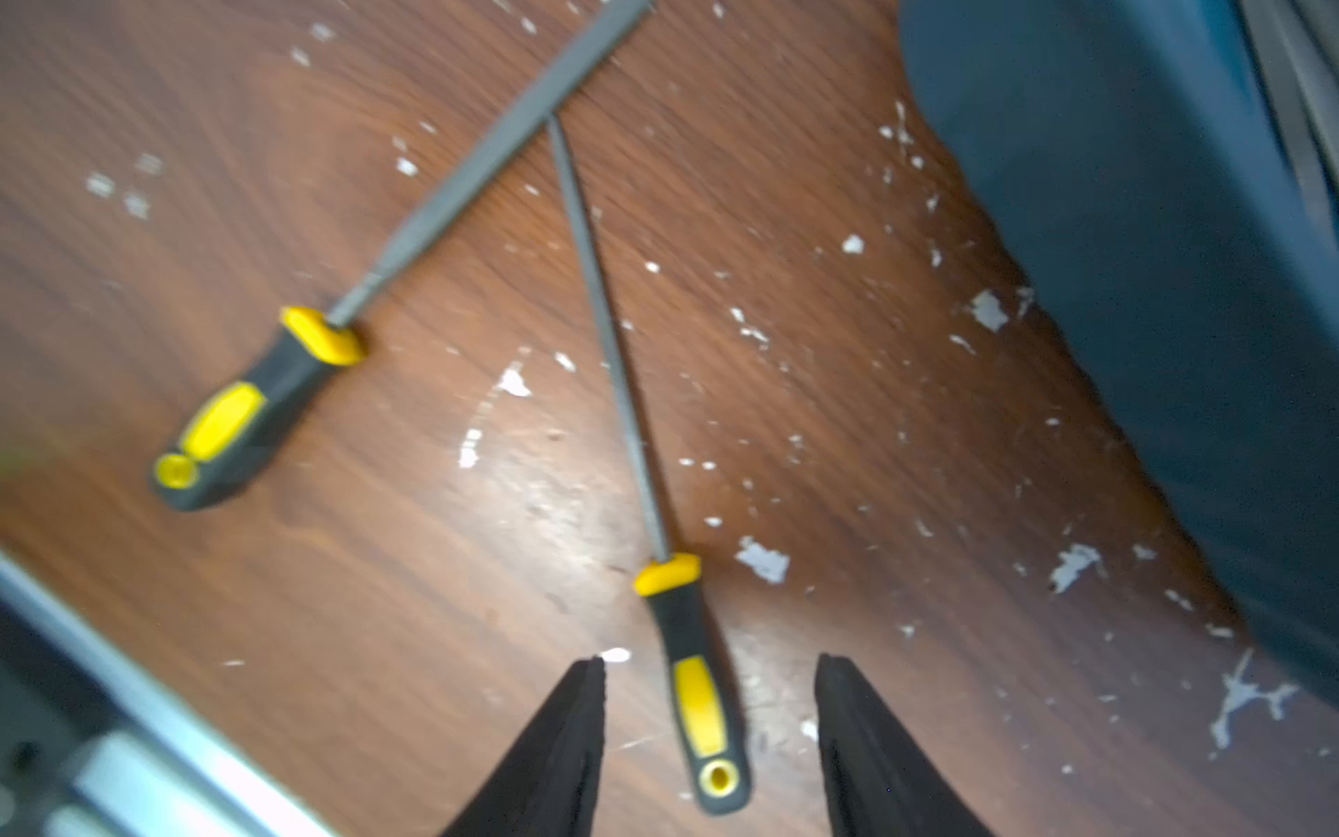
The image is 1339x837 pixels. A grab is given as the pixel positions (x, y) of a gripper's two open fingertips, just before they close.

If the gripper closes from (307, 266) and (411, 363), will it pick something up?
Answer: No

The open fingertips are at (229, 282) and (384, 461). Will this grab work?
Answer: Yes

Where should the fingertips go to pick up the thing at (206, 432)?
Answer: [[237, 349], [326, 447]]

